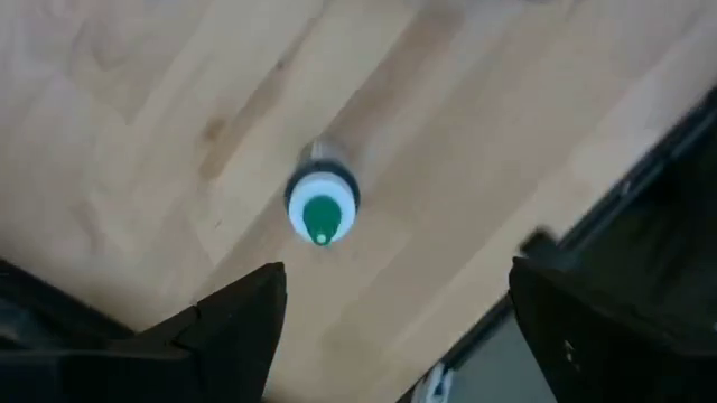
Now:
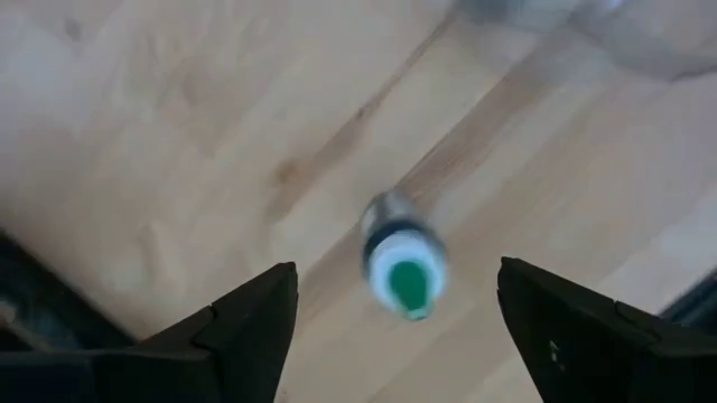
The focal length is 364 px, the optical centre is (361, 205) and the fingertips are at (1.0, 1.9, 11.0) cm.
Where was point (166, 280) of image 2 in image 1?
[113, 250]
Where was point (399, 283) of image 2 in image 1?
[310, 215]
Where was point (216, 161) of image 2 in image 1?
[141, 127]
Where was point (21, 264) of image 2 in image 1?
out of view
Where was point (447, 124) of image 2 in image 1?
[366, 69]
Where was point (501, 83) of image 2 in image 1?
[411, 24]
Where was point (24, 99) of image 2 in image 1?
out of view
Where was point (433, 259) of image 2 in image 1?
[347, 193]
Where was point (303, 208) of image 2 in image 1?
[237, 163]
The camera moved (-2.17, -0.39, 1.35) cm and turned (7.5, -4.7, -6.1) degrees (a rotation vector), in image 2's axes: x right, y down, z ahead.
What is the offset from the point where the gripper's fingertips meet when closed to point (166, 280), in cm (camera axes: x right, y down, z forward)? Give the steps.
Same point in image 1: (113, 250)
Lens distortion: small
With the camera's turn undone = (113, 250) rotated by (-7.5, 4.7, 6.1) degrees = (144, 271)
Parallax in x = 144 - 166 = -22 px
Pixels from centre = 144 - 361 = -217 px
Depth = (focal length · move right - pixels from centre · move ahead) / parallax = (364 · (-2.17) - (-217) · 1.35) / (-22) = (-789.88 - (-292.95)) / (-22) = -496.93 / (-22) = 22.6 cm
Right of the camera = (x - centre x) · depth / focal length = (166 - 361) · 22.6 / 364 = -12.1 cm
Down from the camera = (y - centre y) · depth / focal length = (280 - 205) · 22.6 / 364 = 4.7 cm
Offset = (right, down, depth) - fingertips = (-12.1, 4.7, 22.6) - (1.0, 1.9, 11.0) = (-13.1, 2.8, 11.6) cm
Between the fingers? no
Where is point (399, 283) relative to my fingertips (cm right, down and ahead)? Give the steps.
Same point in image 1: (310, 215)
Lens distortion: small
With the camera's turn undone = (310, 215) rotated by (-7.5, 4.7, 6.1) degrees = (336, 259)
Parallax in x = 336 - 399 = -63 px
Pixels from centre = 336 - 361 = -25 px
Depth = (focal length · move right - pixels from centre · move ahead) / parallax = (364 · (-2.17) - (-25) · 1.35) / (-63) = (-789.88 - (-33.75)) / (-63) = -756.13 / (-63) = 12.0 cm
Right of the camera = (x - centre x) · depth / focal length = (399 - 361) · 12.0 / 364 = 1.3 cm
Down from the camera = (y - centre y) · depth / focal length = (283 - 205) · 12.0 / 364 = 2.6 cm
Offset = (right, down, depth) - fingertips = (1.3, 2.6, 12.0) - (1.0, 1.9, 11.0) = (0.3, 0.7, 1.0) cm
Between the fingers? maybe
